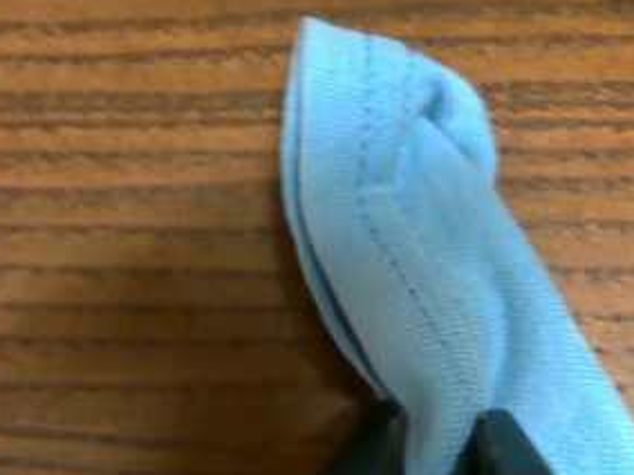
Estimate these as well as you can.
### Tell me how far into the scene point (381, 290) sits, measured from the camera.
10.6 cm

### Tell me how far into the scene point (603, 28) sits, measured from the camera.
12.5 cm

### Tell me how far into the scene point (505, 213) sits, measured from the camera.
10.9 cm

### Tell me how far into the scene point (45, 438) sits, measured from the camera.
10.7 cm

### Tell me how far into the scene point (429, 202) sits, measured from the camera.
11.0 cm

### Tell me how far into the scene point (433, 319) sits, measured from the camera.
10.3 cm

